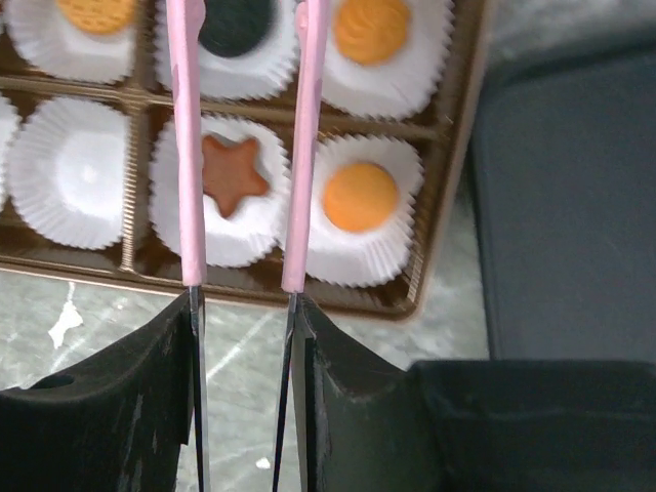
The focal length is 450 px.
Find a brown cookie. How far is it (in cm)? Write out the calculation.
Pixel: (234, 181)
Edge pixels: (235, 144), (235, 211)
Span in the image = 211 - 144 = 67 px
Real span ≈ 4.0 cm
Depth = focal length · real span / span in the image = 450 · 4.0 / 67 = 26.9 cm
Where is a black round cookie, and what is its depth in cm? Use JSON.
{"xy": [237, 23], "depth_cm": 24.0}
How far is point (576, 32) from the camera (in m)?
0.24
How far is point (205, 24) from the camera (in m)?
0.24
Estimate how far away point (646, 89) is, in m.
0.25
